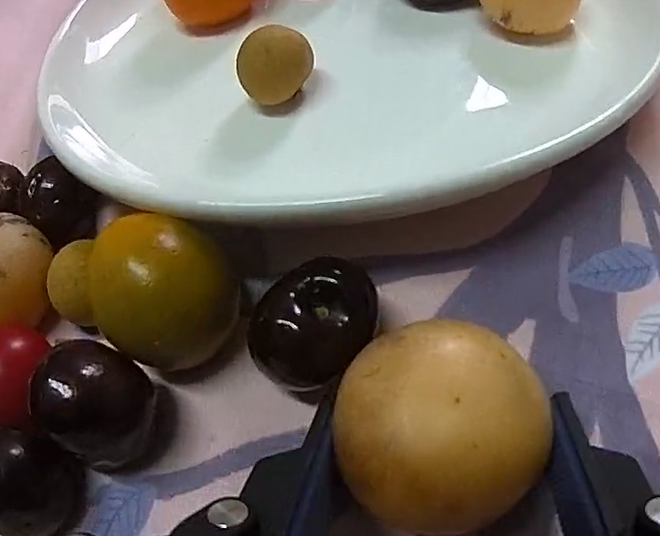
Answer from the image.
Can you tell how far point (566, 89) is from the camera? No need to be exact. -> approx. 17 cm
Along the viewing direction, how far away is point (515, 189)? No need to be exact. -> approx. 16 cm
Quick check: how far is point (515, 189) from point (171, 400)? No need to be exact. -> approx. 12 cm
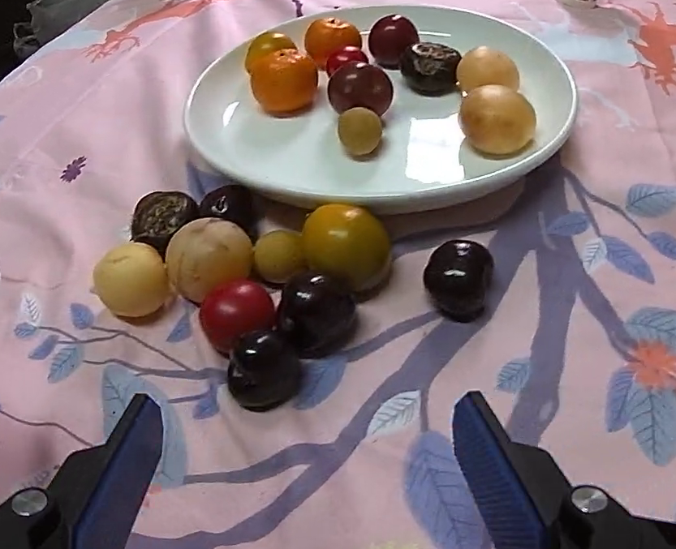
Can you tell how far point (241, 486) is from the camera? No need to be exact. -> approx. 17 cm
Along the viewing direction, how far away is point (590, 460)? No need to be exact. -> approx. 16 cm
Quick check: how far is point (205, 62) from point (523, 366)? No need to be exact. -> approx. 38 cm
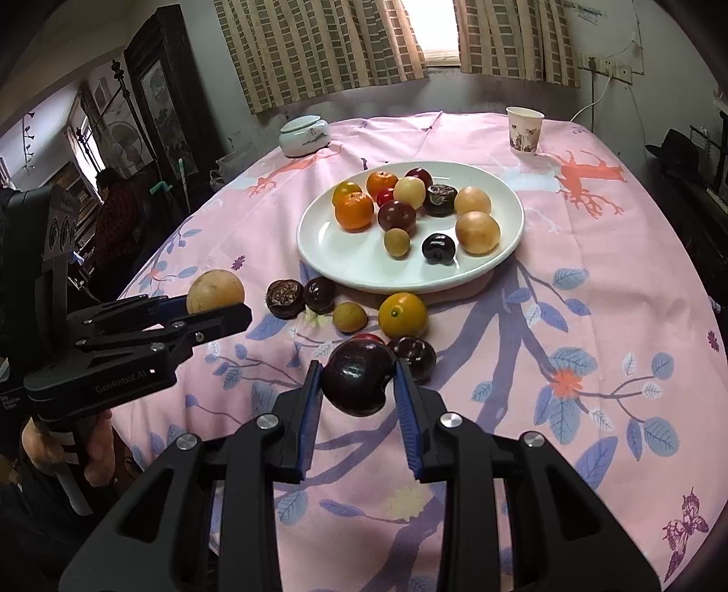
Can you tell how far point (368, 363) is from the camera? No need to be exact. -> approx. 11 cm
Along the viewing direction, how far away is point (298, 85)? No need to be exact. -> approx. 104 cm
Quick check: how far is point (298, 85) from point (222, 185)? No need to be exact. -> approx. 63 cm
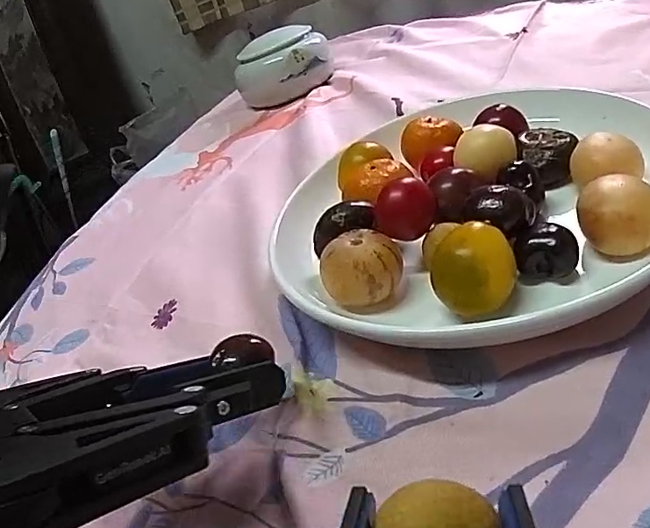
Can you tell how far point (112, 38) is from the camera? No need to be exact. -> approx. 163 cm
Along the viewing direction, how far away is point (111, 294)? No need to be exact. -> approx. 45 cm
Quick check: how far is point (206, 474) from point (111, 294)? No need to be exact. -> approx. 26 cm
